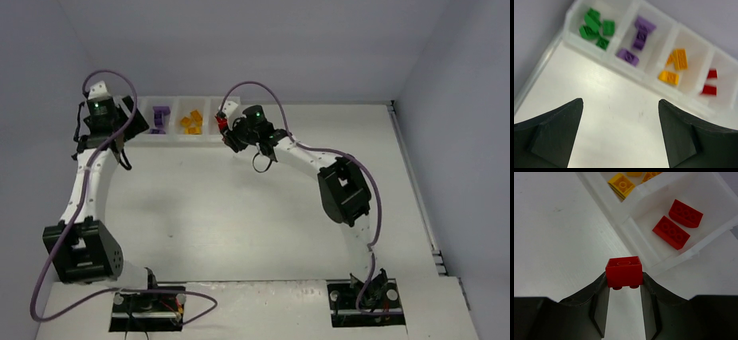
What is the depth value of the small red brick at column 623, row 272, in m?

approx. 0.118 meters

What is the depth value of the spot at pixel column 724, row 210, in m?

approx. 0.243 meters

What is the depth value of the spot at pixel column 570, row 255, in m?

approx. 0.250 meters

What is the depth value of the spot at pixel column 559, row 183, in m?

approx. 0.278 meters

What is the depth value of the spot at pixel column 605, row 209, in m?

approx. 0.276 meters

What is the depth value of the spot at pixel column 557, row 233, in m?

approx. 0.256 meters

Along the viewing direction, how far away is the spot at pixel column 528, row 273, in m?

approx. 0.236 meters

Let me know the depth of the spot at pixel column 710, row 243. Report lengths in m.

approx. 0.286 meters

